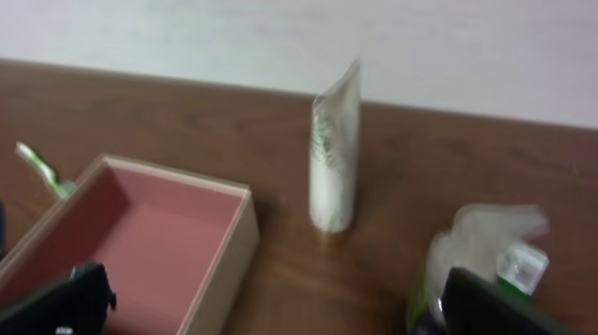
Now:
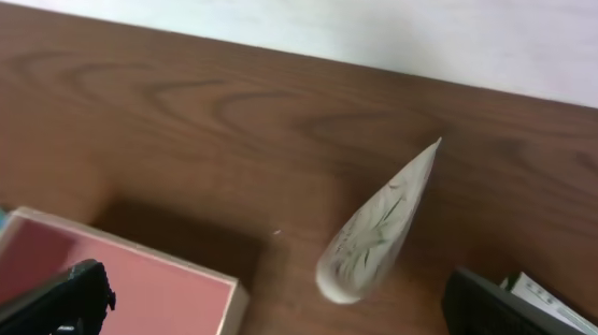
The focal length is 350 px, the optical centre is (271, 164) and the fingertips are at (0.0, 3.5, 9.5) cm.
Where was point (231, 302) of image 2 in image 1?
[241, 212]
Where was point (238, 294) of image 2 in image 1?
[249, 212]
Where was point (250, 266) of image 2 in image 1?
[262, 221]
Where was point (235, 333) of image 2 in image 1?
[248, 260]
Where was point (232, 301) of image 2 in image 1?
[243, 213]
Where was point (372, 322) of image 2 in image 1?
[355, 255]
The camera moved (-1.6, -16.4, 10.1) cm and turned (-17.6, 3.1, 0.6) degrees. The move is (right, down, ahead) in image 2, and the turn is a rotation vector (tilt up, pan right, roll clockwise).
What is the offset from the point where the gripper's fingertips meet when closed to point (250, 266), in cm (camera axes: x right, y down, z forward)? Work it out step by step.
Match in image 1: (262, 221)
Lens distortion: small
Without the rotation = (262, 221) rotated by (17.6, -3.1, -0.6) degrees = (243, 113)
Disparity in y = 113 − 266 = -153 px
Pixels from centre = 113 − 164 = -51 px
Depth = (focal length × move down − pixels from centre × move ahead) ÷ disparity = (350 × (-16.4) − (-51) × 10.1) ÷ (-153) = (-5740 − (-515.1)) ÷ (-153) = -5224.9 ÷ (-153) = 34.1 cm
Right of the camera = (x − centre x) × depth ÷ focal length = (250 − 271) × 34.1 ÷ 350 = -2.0 cm
Down from the camera = (y − centre y) × depth ÷ focal length = (266 − 164) × 34.1 ÷ 350 = 9.9 cm
From the fingertips = (right, down, depth) − fingertips = (-2.0, 9.9, 34.1) − (0.0, 3.5, 9.5) = (-2.0, 6.4, 24.6) cm
Between the fingers? no
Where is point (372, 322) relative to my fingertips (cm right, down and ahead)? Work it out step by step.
Match in image 1: (355, 255)
Lens distortion: small
Without the rotation = (355, 255) rotated by (17.6, -3.1, -0.6) degrees = (333, 144)
Disparity in y = 144 − 322 = -178 px
Pixels from centre = 144 − 164 = -20 px
Depth = (focal length × move down − pixels from centre × move ahead) ÷ disparity = (350 × (-16.4) − (-20) × 10.1) ÷ (-178) = (-5740 − (-202)) ÷ (-178) = -5538 ÷ (-178) = 31.1 cm
Right of the camera ≈ 9.1 cm
Down from the camera ≈ 14.2 cm
From the fingertips = (right, down, depth) − fingertips = (9.1, 14.2, 31.1) − (0.0, 3.5, 9.5) = (9.1, 10.7, 21.6) cm
Between the fingers? no
